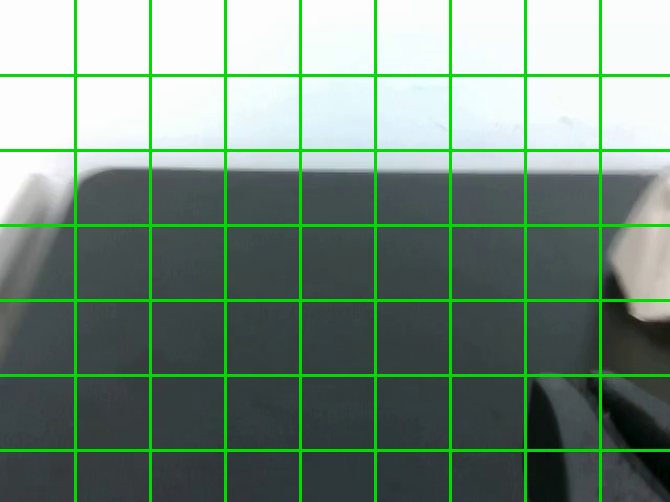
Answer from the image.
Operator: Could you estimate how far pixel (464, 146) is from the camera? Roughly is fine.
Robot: 60 cm
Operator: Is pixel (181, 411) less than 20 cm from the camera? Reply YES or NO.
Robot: NO
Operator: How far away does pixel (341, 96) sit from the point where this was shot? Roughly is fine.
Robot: 57 cm
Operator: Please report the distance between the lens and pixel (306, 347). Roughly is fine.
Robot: 43 cm
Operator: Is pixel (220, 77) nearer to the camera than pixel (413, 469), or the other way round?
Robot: Pixel (413, 469)
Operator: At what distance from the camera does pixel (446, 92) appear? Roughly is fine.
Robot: 56 cm
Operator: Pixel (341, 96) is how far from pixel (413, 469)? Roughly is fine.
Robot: 34 cm
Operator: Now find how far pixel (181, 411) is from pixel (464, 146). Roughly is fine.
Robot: 36 cm
